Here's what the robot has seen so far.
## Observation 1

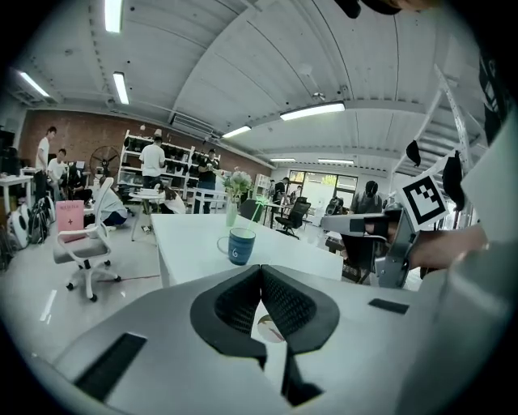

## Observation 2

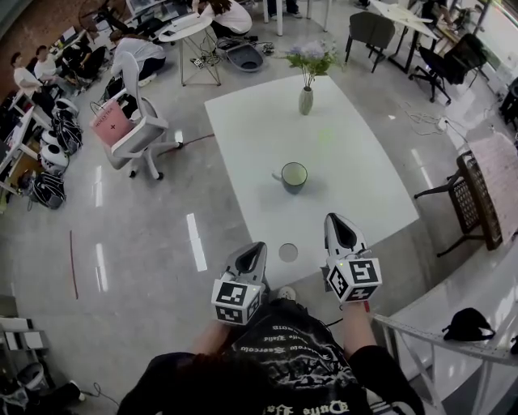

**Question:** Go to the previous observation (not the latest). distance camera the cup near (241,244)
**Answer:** 0.37 m

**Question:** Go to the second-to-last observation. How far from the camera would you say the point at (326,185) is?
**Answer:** 5.28 m

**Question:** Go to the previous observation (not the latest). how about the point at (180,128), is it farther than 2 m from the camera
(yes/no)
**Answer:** Yes

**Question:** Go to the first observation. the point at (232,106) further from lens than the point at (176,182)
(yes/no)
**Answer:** No

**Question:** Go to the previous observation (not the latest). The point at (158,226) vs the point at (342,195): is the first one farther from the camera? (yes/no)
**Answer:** No

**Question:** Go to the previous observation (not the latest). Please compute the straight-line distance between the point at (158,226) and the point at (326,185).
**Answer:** 6.06 m

